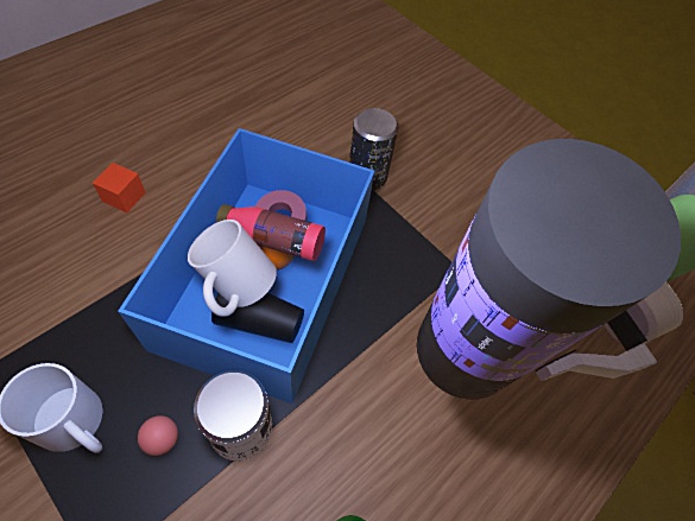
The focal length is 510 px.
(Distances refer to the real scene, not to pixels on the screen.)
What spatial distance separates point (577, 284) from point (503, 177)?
0.060 m

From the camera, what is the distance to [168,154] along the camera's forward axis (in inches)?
32.60

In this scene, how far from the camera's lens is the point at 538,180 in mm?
237

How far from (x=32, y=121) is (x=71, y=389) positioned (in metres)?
0.484

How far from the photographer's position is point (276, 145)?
2.304 feet

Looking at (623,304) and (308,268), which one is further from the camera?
(308,268)

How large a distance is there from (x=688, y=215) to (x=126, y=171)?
2.291 feet

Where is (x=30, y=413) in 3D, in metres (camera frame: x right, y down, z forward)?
(-0.363, 0.175, 0.589)

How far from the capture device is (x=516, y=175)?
238 millimetres

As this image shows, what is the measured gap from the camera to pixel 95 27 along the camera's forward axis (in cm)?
97.6

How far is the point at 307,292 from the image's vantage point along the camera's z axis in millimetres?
712

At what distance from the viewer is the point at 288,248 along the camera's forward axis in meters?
0.616

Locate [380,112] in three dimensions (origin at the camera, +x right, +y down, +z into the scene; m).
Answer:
(0.049, -0.219, 0.741)

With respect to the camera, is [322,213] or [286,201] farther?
[322,213]

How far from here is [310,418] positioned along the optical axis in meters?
0.630

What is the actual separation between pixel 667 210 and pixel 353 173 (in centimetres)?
49.6
